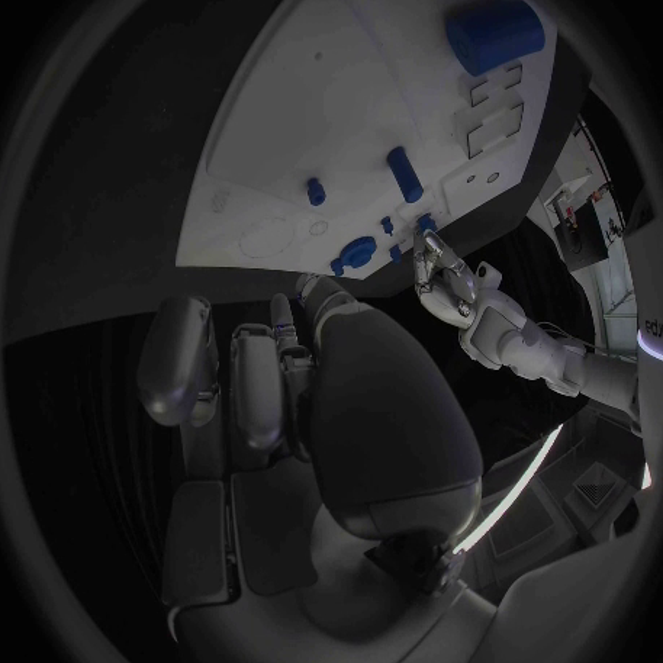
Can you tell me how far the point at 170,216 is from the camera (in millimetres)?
129

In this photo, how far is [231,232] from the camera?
17.6 cm

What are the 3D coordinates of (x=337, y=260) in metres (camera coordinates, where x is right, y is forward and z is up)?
(0.010, 0.324, 0.097)

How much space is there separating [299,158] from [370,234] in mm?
190

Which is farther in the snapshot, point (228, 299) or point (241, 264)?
point (228, 299)

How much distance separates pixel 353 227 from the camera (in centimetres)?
25.3

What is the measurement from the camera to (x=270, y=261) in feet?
0.846

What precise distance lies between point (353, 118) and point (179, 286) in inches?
10.02

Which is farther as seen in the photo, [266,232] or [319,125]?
[266,232]

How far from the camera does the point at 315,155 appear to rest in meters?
0.123

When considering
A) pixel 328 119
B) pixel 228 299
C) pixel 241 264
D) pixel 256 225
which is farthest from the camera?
pixel 228 299

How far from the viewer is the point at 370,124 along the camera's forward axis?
11.0 centimetres

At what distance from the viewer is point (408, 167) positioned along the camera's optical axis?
0.133 metres

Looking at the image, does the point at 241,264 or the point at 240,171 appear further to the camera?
the point at 241,264

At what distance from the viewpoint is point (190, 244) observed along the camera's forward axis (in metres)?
0.161

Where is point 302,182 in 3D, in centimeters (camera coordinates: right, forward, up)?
(-2.4, 14.0, 9.8)

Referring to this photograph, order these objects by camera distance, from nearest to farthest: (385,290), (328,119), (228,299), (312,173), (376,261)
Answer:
(328,119) → (312,173) → (228,299) → (376,261) → (385,290)

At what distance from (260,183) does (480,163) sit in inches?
10.43

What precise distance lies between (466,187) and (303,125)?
254mm

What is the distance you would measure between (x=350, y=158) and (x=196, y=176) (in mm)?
122

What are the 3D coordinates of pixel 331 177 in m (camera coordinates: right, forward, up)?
(0.000, 0.146, 0.105)

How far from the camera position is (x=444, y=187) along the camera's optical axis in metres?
0.210

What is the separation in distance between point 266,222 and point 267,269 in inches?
3.57
